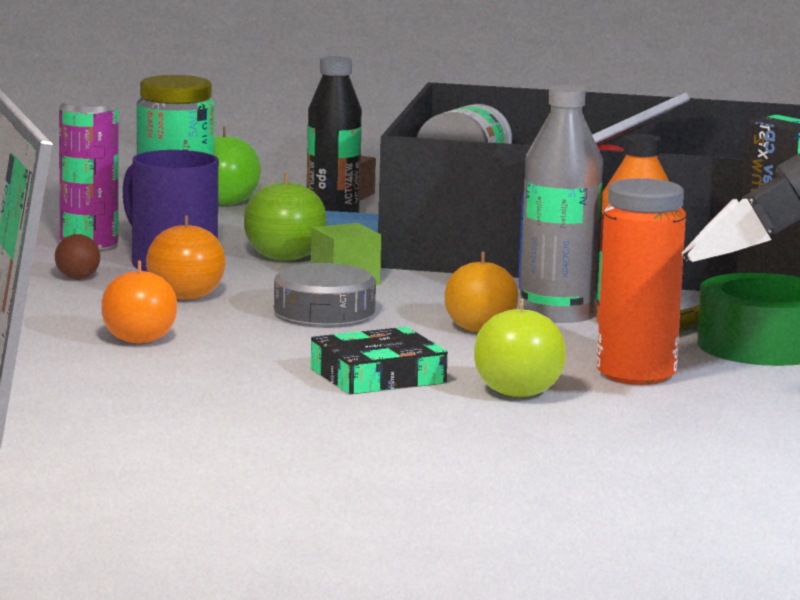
Operator: Work out how far the can located at (89, 169) is from the camera's viewpoint. Reply in plain English.
Robot: It's 249cm away.
Operator: Depth-wise, the box located at (378, 360) or the phone located at (639, 119): which comes first? Reply in plain English.
Robot: That would be the box.
Operator: How far from the camera would you say the mug located at (169, 195) is? Reply in plain English.
Robot: Around 243cm.
Operator: I want to know how far the spot at (646, 126) is from the camera. Reply in plain English.
Robot: 268cm.
Operator: Based on this photo, what's the distance between the box located at (378, 360) and the spot at (81, 255)? Reply in plain English.
Robot: approx 39cm
